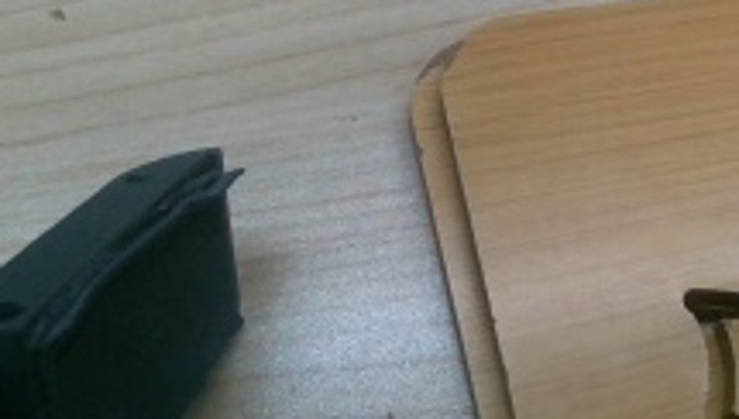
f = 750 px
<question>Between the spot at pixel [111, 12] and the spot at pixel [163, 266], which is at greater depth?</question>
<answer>spot at pixel [111, 12]</answer>
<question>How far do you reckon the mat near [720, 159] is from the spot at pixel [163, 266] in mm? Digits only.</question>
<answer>75</answer>
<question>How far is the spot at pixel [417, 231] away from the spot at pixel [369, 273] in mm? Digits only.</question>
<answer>9</answer>
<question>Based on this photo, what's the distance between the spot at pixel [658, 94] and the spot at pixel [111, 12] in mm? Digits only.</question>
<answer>88</answer>
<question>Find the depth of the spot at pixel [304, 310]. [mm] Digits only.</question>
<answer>105</answer>
